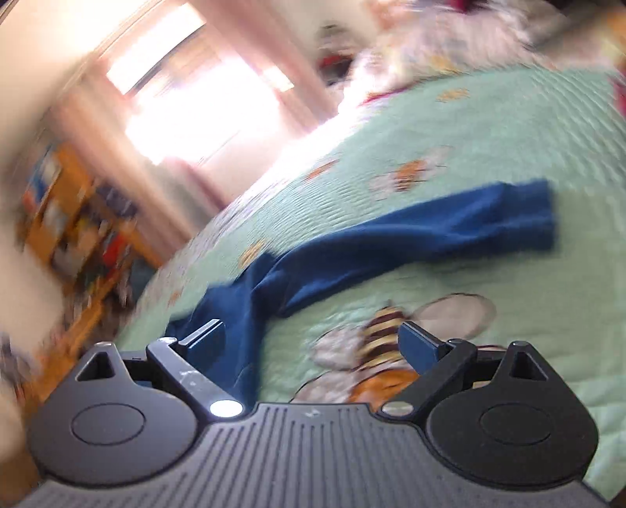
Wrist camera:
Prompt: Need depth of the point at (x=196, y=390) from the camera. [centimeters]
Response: 6.1cm.

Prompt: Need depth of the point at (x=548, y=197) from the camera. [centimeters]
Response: 16.7cm.

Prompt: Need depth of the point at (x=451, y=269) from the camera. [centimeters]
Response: 20.2cm.

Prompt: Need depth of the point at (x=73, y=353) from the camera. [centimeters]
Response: 124.5cm.

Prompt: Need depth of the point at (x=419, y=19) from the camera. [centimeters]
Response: 60.6cm.

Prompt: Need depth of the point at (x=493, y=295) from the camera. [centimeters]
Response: 16.0cm.

